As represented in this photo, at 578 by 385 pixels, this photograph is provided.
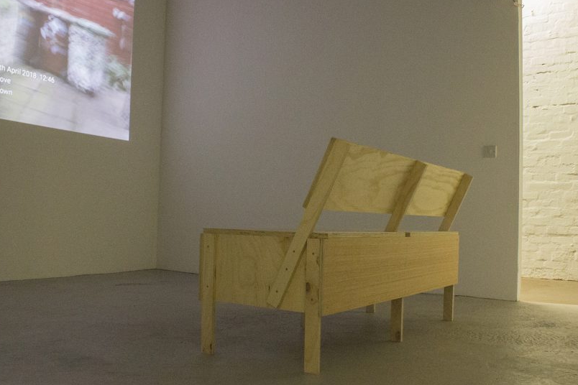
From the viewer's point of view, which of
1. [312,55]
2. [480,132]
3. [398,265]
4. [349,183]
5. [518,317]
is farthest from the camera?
[312,55]

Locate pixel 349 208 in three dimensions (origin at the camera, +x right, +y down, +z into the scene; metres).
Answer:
(0.22, 0.06, 2.02)

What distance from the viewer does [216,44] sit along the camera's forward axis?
5.79m

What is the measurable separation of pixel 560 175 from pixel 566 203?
0.29m

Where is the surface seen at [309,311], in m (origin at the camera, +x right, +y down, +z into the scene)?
(0.07, 0.40, 1.90)

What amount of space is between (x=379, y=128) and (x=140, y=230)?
8.64ft

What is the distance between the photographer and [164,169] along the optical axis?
6.00 metres

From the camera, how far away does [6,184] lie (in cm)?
458

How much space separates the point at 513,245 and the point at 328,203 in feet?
9.03

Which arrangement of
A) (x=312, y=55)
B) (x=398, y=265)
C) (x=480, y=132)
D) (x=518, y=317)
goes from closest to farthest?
(x=398, y=265), (x=518, y=317), (x=480, y=132), (x=312, y=55)

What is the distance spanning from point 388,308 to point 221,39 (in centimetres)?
338

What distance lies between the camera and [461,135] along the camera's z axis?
14.5 feet

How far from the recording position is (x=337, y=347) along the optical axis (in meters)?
2.38

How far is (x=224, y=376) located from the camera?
1.86 m

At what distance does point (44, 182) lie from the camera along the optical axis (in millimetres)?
4867

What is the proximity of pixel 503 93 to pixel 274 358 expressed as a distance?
3.05m

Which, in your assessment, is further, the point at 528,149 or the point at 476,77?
the point at 528,149

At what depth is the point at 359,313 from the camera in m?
3.36

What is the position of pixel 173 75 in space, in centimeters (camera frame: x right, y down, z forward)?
(-121, -122, 605)

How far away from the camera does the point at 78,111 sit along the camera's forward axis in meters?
5.16

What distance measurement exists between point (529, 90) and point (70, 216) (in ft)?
15.3

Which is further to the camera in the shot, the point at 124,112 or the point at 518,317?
the point at 124,112
